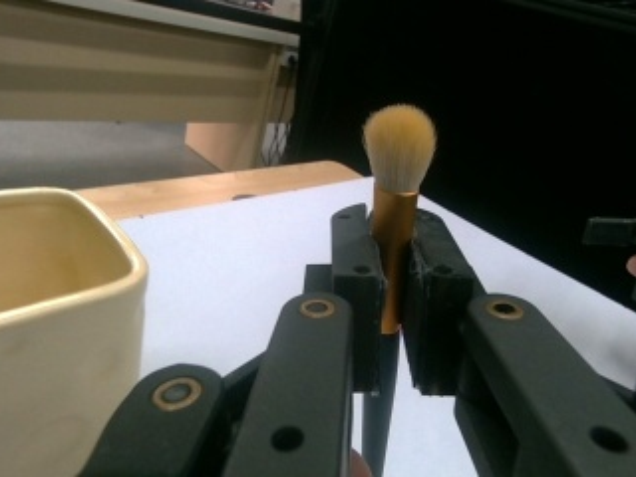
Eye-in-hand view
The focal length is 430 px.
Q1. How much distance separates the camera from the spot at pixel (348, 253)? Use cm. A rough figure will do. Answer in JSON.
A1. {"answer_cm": 9}

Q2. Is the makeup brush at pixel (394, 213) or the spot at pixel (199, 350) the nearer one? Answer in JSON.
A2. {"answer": "makeup brush at pixel (394, 213)"}

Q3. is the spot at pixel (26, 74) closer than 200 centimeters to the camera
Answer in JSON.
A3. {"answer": true}

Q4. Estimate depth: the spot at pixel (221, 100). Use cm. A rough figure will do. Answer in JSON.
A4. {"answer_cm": 179}

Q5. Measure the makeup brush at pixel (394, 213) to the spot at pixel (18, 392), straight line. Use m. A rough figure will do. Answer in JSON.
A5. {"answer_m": 0.14}

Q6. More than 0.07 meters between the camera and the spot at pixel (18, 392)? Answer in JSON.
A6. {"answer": true}

